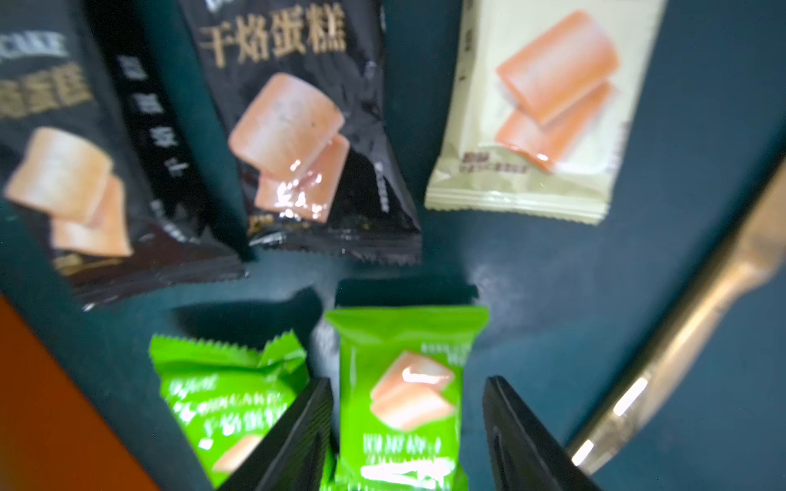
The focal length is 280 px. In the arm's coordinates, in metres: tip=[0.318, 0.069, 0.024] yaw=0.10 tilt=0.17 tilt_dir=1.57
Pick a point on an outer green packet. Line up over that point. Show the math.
Outer green packet: pixel (404, 395)
Where the gripper would land: (411, 400)
Offset right in the picture ≈ -0.003 m
Offset up in the picture ≈ 0.002 m
Picture right, in the arm's axes = (cos(yaw), sin(yaw)) = (cos(0.10), sin(0.10)) = (0.995, 0.100)
Picture up, in the arm's axes = (-sin(yaw), cos(yaw)) = (-0.100, 0.995)
Move = offset right × picture right + offset up × picture up = -0.003 × (0.995, 0.100) + 0.002 × (-0.100, 0.995) = (-0.003, 0.002) m
Target = tip + move = (0.318, 0.069) + (-0.003, 0.002) = (0.315, 0.071) m
Distance to move = √((-0.003)² + 0.002²) = 0.004 m
Lined up before moving (within 0.02 m)? 0.004 < 0.02, so yes
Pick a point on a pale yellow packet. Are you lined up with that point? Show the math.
Pale yellow packet: pixel (549, 110)
Where the gripper would land: (411, 400)
Offset right in the picture ≈ 0.032 m
Offset up in the picture ≈ 0.086 m
Picture right, in the arm's axes = (cos(yaw), sin(yaw)) = (cos(0.10), sin(0.10)) = (0.995, 0.100)
Picture up, in the arm's axes = (-sin(yaw), cos(yaw)) = (-0.100, 0.995)
Move = offset right × picture right + offset up × picture up = 0.032 × (0.995, 0.100) + 0.086 × (-0.100, 0.995) = (0.023, 0.089) m
Target = tip + move = (0.318, 0.069) + (0.023, 0.089) = (0.341, 0.158) m
Distance to move = √(0.023² + 0.089²) = 0.092 m
Lined up (within 0.02 m)? 0.092 ≥ 0.02, so no
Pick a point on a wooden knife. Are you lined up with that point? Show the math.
Wooden knife: pixel (680, 340)
Where the gripper would land: (411, 400)
Offset right in the picture ≈ 0.101 m
Offset up in the picture ≈ 0.014 m
Picture right, in the arm's axes = (cos(yaw), sin(yaw)) = (cos(0.10), sin(0.10)) = (0.995, 0.100)
Picture up, in the arm's axes = (-sin(yaw), cos(yaw)) = (-0.100, 0.995)
Move = offset right × picture right + offset up × picture up = 0.101 × (0.995, 0.100) + 0.014 × (-0.100, 0.995) = (0.099, 0.024) m
Target = tip + move = (0.318, 0.069) + (0.099, 0.024) = (0.417, 0.093) m
Distance to move = √(0.099² + 0.024²) = 0.102 m
Lined up (within 0.02 m)? 0.102 ≥ 0.02, so no
